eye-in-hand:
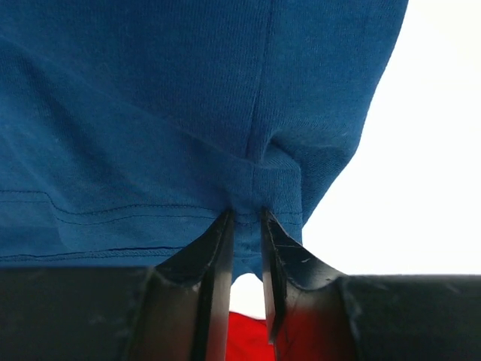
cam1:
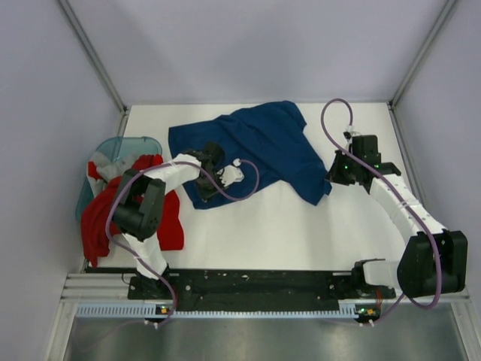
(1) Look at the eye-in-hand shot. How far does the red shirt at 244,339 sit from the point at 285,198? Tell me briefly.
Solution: Approximately 5.9in.
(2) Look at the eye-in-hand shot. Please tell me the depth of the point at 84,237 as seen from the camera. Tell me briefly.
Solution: Around 6.0in.
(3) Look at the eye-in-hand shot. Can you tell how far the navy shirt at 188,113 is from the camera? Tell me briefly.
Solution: I'd estimate 4.2in.
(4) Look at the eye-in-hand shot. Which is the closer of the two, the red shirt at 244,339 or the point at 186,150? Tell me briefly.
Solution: Closer: the point at 186,150
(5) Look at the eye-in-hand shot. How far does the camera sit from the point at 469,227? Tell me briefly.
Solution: 6.2in from the camera.
